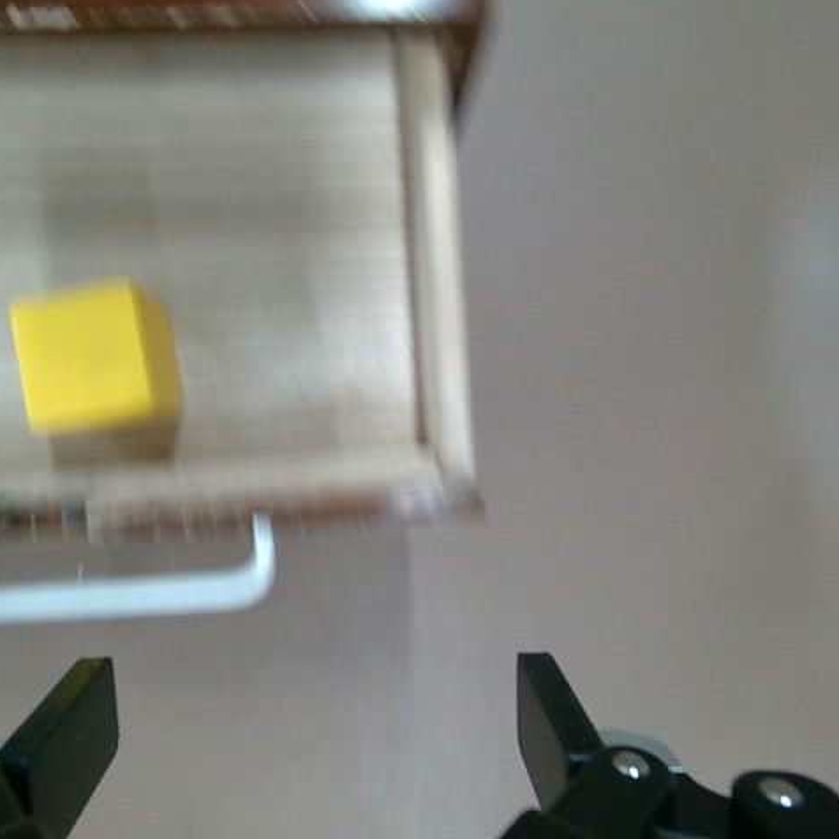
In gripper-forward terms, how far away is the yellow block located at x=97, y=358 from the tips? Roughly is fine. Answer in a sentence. The along-axis distance from the fingertips to the yellow block located at x=97, y=358 works out to 10 centimetres.
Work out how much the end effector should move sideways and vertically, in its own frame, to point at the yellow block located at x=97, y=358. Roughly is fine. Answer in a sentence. To center the yellow block located at x=97, y=358 on the tool axis, the gripper moves 9 centimetres left and 7 centimetres up.
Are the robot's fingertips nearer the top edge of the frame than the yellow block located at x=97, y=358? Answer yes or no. No.
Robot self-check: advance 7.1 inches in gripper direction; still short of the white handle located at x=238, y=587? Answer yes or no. no
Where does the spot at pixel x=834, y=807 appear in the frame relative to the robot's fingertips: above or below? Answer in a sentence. The spot at pixel x=834, y=807 appears below the robot's fingertips in the frame.
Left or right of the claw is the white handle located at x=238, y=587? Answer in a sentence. Measured against the claw, the white handle located at x=238, y=587 lies left.
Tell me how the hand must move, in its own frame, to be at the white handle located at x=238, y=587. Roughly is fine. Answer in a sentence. The fingertips will meet the white handle located at x=238, y=587 after a gripper-frame move of 4 centimetres left, 2 centimetres down and 11 centimetres forward.
